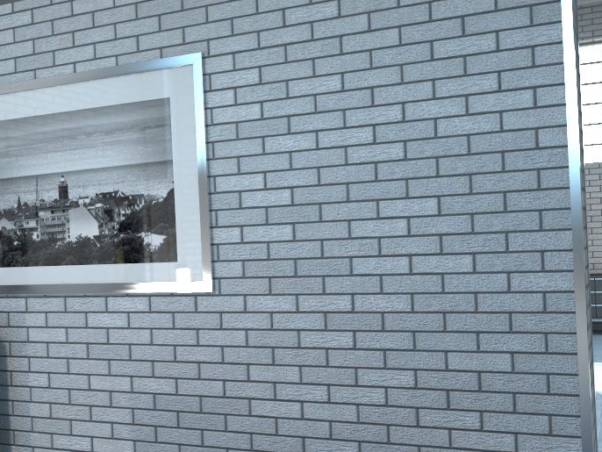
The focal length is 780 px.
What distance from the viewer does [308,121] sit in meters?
3.11

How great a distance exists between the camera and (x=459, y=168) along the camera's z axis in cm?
287

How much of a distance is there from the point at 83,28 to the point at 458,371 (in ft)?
7.31

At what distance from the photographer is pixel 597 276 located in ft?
29.6

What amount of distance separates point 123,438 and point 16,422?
0.63 meters

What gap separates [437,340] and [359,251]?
445mm

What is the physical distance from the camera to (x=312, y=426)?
10.2 ft

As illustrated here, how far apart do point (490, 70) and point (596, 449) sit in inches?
57.7

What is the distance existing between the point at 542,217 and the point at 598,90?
766cm

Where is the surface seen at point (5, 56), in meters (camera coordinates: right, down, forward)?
(-1.43, -0.82, 3.71)

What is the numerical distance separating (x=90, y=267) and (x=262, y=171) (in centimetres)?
96

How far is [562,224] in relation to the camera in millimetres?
2737

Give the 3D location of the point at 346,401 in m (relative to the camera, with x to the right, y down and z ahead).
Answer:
(0.18, 0.69, 3.05)

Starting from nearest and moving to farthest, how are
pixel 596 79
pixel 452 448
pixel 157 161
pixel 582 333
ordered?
pixel 582 333, pixel 452 448, pixel 157 161, pixel 596 79

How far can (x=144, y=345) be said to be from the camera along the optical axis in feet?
11.2

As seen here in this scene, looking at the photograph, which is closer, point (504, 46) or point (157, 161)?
point (504, 46)

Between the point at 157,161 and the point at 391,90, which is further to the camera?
the point at 157,161

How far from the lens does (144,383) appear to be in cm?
342

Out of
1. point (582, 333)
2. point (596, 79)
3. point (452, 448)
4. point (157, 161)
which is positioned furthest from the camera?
point (596, 79)

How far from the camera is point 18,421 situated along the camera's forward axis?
12.2 ft

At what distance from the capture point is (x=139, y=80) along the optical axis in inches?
134

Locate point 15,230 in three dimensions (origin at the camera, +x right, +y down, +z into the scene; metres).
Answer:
(-1.37, 0.02, 3.68)

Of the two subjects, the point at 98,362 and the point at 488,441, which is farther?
the point at 98,362
